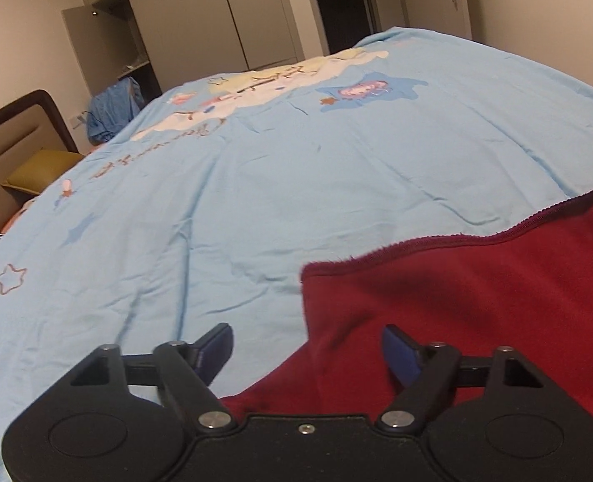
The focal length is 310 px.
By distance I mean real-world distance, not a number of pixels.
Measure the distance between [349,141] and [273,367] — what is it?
1.181 feet

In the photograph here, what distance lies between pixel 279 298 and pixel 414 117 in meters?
0.391

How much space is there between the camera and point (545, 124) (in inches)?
14.23

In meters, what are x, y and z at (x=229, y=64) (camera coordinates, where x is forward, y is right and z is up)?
(2.363, -0.594, 1.533)

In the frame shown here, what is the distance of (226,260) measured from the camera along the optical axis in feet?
1.025

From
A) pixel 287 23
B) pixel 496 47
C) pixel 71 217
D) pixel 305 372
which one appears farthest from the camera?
pixel 287 23

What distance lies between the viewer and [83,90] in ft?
6.460

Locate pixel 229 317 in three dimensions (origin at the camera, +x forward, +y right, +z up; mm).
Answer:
(251, -56, -63)

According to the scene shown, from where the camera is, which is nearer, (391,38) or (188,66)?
(391,38)

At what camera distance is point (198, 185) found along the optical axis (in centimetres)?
45.2

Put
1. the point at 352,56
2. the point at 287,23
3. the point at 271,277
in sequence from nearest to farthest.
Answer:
1. the point at 271,277
2. the point at 352,56
3. the point at 287,23

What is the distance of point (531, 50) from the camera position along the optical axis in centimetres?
130.8

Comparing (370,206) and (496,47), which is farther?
(496,47)

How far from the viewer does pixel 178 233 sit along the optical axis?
350 millimetres

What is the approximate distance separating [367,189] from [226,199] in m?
0.182

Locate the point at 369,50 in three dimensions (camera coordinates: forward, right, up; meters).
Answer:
(1.102, 0.291, 0.799)

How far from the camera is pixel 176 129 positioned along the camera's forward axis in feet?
2.881

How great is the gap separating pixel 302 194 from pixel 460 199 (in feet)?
0.602

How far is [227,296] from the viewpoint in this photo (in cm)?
27.1

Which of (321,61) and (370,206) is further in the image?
(321,61)

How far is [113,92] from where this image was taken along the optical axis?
1.999 metres

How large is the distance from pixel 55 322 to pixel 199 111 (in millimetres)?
888

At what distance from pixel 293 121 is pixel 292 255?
15.35 inches
